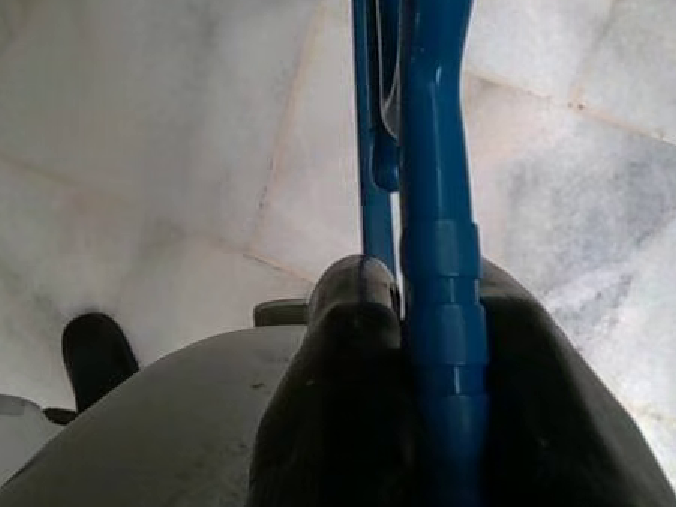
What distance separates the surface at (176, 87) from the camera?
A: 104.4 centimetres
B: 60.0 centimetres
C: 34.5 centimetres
B

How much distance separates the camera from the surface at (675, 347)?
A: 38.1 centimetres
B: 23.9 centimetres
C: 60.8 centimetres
C

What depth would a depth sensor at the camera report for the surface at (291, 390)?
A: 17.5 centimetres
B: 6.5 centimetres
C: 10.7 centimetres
B

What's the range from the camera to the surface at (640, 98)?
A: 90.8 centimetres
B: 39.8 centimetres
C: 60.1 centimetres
C

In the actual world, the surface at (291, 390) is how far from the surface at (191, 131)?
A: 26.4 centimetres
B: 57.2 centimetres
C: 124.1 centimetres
B

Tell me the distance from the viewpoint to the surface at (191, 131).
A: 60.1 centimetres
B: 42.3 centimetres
A

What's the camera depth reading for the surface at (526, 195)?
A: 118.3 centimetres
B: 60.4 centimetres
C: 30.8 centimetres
B

